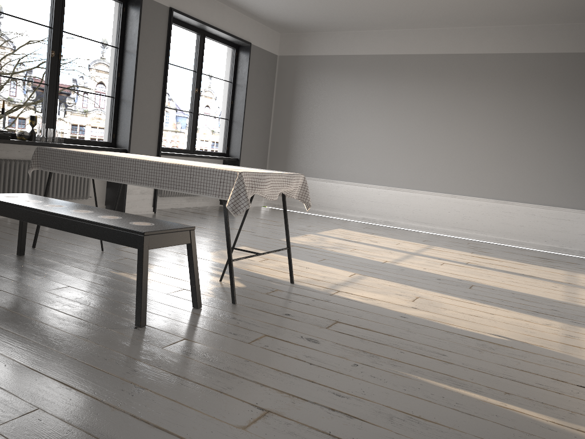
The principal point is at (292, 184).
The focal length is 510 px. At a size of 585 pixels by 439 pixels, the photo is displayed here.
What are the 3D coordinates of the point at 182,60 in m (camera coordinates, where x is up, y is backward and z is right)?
(12.51, -51.02, -11.10)

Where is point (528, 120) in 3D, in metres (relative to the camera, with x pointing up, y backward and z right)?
(0.87, -6.85, 3.19)

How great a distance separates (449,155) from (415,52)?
5.37 feet

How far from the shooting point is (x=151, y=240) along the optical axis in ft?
8.33

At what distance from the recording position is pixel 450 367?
2.35 m

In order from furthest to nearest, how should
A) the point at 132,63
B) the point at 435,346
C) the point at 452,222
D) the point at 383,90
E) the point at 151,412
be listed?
the point at 383,90 → the point at 452,222 → the point at 132,63 → the point at 435,346 → the point at 151,412

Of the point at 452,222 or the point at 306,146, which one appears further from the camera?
the point at 306,146

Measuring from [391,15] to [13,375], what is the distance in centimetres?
649

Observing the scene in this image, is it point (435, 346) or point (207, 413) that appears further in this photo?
point (435, 346)

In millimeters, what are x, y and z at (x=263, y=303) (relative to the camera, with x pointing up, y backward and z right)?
(-717, -3064, -178)

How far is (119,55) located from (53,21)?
0.90m

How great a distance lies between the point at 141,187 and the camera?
632 cm

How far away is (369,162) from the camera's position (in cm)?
795

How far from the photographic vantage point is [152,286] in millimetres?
3184

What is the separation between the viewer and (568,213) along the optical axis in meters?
6.61

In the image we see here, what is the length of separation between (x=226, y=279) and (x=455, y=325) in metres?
1.53

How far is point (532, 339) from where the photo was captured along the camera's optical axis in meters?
2.88

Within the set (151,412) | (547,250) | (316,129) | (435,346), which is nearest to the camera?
(151,412)

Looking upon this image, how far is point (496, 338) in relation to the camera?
2.85 meters

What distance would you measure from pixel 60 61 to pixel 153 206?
6.80ft

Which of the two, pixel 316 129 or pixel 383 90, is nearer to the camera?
pixel 383 90

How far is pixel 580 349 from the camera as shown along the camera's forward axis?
2.80 meters

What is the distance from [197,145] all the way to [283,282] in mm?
52212
